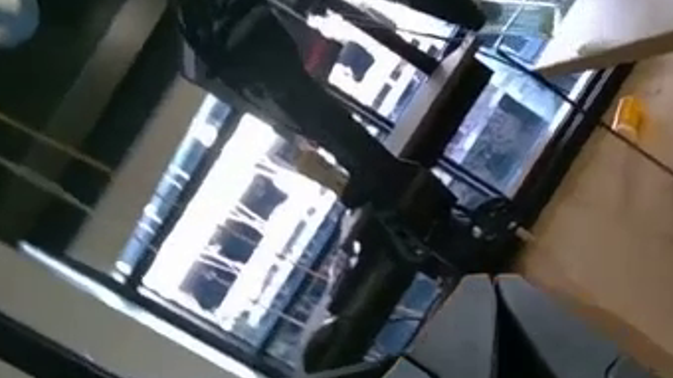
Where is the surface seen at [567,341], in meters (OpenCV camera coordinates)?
(0.028, 0.019, 0.076)

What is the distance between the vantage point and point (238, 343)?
3.73 m

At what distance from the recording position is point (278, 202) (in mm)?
3635

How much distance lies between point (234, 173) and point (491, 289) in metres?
3.57

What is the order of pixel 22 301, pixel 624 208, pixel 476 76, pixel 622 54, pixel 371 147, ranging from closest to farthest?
1. pixel 622 54
2. pixel 624 208
3. pixel 371 147
4. pixel 476 76
5. pixel 22 301

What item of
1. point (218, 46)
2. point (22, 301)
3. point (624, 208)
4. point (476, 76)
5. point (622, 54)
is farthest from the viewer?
point (22, 301)

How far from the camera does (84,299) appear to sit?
350.1 centimetres

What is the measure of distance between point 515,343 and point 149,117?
363.8 cm

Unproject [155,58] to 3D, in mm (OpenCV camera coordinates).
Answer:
(-919, -677, 3531)

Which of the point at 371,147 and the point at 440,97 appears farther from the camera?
the point at 440,97

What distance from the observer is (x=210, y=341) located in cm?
368.2

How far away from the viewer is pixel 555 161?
0.74 metres

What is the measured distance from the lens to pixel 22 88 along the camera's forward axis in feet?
11.45

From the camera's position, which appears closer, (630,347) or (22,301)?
(630,347)

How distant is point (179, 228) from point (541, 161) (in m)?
3.07

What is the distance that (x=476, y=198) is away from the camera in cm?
78.3

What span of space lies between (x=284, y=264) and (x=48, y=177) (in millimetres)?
1263

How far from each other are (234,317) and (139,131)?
44.23 inches

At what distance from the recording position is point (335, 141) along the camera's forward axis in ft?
2.40

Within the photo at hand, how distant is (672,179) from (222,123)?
10.499 feet

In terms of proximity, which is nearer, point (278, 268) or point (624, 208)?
point (624, 208)

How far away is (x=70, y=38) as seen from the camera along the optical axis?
11.398 ft

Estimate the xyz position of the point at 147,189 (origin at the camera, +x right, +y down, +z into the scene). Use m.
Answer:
(-0.982, 0.001, 3.620)
